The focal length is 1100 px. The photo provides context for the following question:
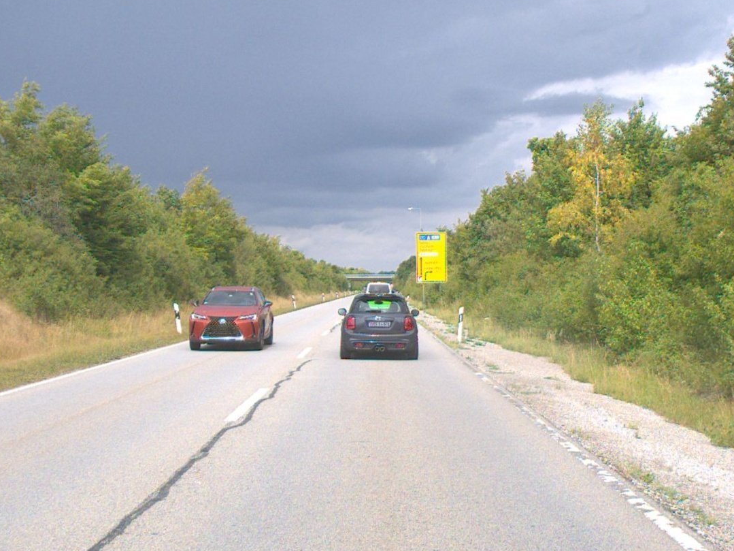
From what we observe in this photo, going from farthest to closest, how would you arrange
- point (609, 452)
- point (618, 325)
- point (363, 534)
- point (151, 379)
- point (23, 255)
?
point (23, 255)
point (618, 325)
point (151, 379)
point (609, 452)
point (363, 534)

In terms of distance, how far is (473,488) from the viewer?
8310 mm

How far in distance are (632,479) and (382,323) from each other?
14655mm

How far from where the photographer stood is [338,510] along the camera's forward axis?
749 centimetres

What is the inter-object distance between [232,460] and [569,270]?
86.7ft

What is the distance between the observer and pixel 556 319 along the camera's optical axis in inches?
1265

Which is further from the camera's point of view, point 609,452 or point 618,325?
point 618,325

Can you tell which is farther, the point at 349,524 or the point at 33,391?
the point at 33,391

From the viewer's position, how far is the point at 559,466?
9439mm

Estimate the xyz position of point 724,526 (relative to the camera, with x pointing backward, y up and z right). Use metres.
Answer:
(-7.33, -1.61, 2.41)

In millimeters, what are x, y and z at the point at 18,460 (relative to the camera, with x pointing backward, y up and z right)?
(-9693, -1544, -3050)

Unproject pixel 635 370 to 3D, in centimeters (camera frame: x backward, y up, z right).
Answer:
(-2079, -173, 511)

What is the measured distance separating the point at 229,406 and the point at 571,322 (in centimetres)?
1899

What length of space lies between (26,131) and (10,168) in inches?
116

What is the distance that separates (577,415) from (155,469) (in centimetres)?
658

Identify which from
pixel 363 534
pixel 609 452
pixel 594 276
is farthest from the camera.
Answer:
pixel 594 276

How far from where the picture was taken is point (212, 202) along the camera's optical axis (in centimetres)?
7301

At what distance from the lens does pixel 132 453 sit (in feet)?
33.2

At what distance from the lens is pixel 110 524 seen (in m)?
7.08

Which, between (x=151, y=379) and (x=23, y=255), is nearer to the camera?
(x=151, y=379)

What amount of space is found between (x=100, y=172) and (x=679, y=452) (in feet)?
107

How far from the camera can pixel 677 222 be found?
26.9 metres

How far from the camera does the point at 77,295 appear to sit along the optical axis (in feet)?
117
